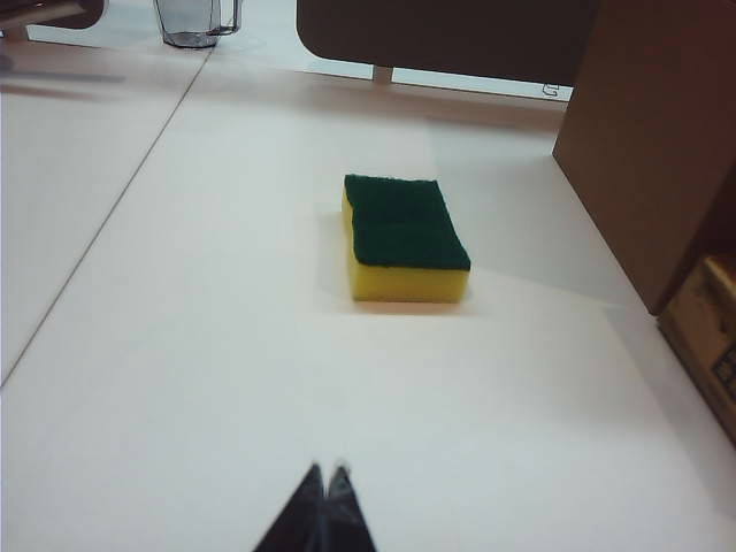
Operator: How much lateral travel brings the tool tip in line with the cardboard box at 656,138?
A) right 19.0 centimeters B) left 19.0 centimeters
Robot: A
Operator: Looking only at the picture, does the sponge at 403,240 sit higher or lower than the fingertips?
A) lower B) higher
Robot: B
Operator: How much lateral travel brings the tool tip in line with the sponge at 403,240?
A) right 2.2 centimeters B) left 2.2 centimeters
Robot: A
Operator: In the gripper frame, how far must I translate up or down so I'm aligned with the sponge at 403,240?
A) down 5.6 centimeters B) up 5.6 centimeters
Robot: A
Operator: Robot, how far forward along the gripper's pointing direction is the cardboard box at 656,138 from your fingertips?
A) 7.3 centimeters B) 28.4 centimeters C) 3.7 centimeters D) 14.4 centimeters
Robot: B
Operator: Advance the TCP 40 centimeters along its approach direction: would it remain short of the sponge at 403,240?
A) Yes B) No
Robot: B
